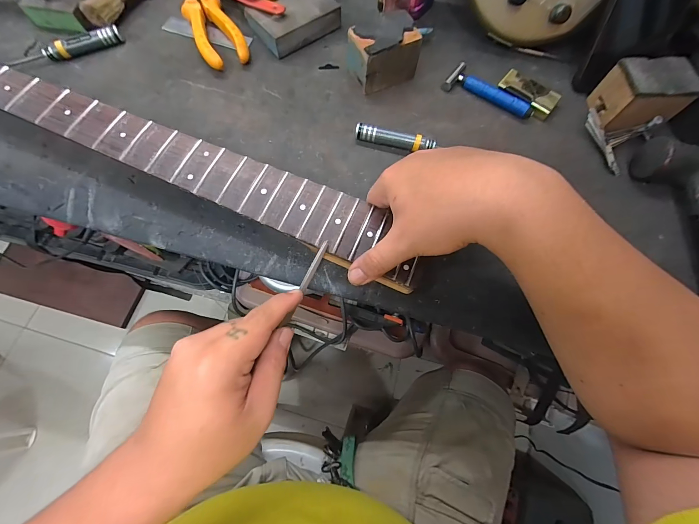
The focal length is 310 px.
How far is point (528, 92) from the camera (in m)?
0.36
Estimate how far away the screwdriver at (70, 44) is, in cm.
37.6
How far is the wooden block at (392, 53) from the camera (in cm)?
36.3
